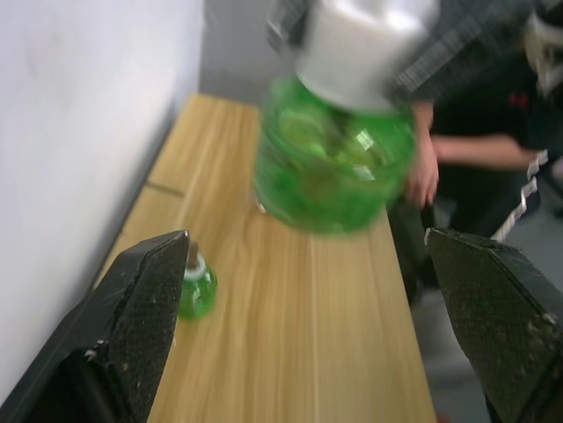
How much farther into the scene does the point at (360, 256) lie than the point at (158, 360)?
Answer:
The point at (360, 256) is farther by 27.3cm.
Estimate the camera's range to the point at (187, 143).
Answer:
Roughly 42.6cm from the viewpoint.
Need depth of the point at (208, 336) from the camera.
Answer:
Estimated at 26.6cm.
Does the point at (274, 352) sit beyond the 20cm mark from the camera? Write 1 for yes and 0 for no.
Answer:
1
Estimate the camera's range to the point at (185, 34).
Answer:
Its depth is about 49.8cm.
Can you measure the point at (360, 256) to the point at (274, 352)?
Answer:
Just about 13.3cm.
